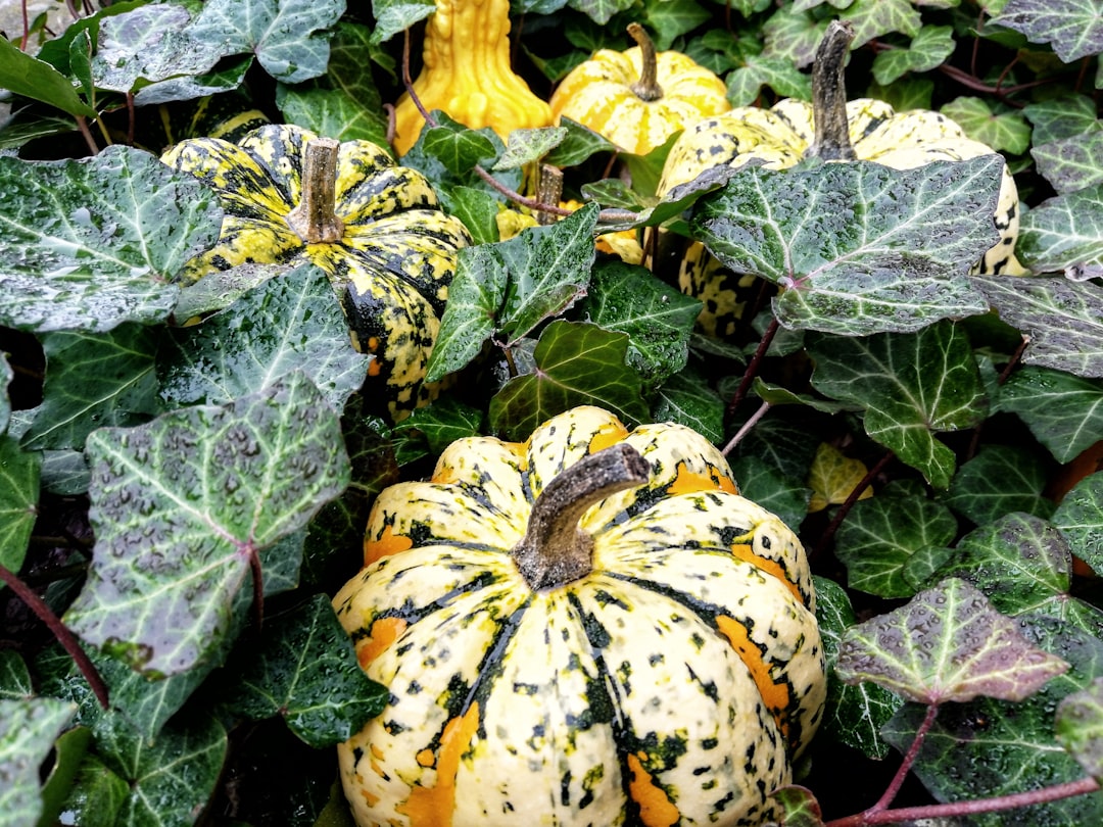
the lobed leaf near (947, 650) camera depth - 32.5cm.
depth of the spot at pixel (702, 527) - 36.3cm.
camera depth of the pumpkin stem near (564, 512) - 33.9cm.
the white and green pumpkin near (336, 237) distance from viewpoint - 44.0cm.
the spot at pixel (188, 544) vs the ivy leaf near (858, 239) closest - The spot at pixel (188, 544).
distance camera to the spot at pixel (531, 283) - 41.6cm.
